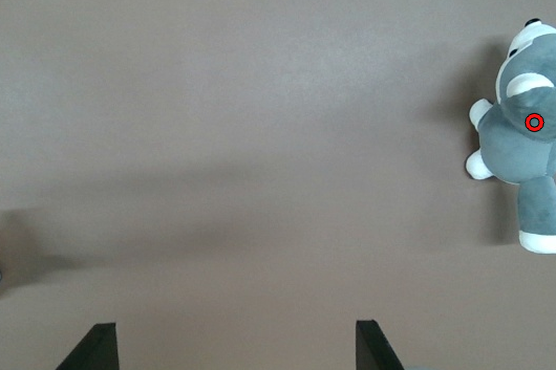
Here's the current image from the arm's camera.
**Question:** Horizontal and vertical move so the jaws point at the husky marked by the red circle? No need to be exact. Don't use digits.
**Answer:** right three hundred twelve millimetres; up ninety-one millimetres

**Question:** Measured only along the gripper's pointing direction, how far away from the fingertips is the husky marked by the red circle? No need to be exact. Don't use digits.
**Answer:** two hundred ninety millimetres

